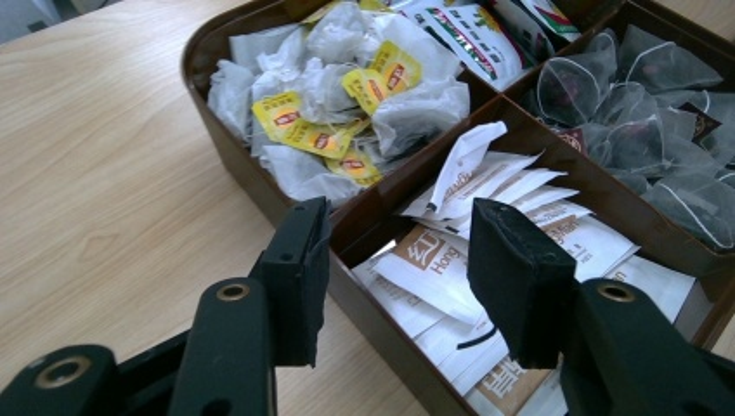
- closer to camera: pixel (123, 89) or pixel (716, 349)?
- pixel (716, 349)
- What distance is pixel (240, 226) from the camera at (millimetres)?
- 210 millimeters
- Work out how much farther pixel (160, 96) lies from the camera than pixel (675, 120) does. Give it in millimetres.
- 60 millimeters
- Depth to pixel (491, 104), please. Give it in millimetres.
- 195 millimeters
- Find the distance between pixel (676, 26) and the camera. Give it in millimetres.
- 219 millimeters
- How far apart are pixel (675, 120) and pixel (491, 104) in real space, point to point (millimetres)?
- 94 millimeters
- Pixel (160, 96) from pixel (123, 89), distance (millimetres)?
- 26 millimeters
